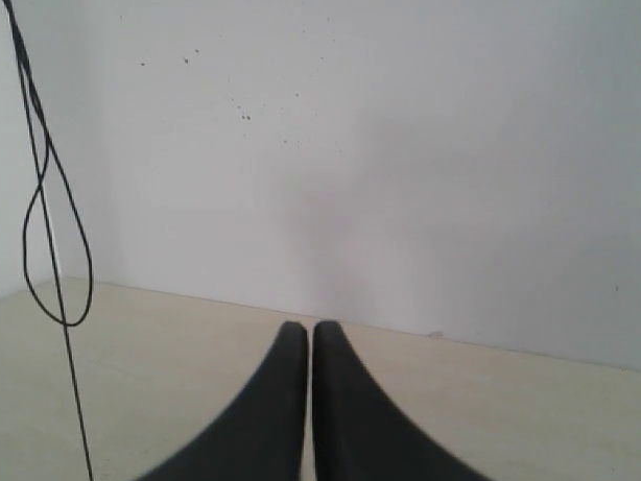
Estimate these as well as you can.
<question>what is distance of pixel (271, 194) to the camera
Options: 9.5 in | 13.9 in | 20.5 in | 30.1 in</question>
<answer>30.1 in</answer>
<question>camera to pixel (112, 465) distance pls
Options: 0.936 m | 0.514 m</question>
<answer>0.514 m</answer>
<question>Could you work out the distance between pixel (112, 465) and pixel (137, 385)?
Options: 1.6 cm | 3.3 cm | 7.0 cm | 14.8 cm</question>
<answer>14.8 cm</answer>
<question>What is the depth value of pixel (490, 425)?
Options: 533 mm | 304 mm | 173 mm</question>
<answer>533 mm</answer>
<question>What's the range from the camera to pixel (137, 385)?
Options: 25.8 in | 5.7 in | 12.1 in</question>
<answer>25.8 in</answer>
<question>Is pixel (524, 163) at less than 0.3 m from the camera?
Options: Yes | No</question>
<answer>No</answer>
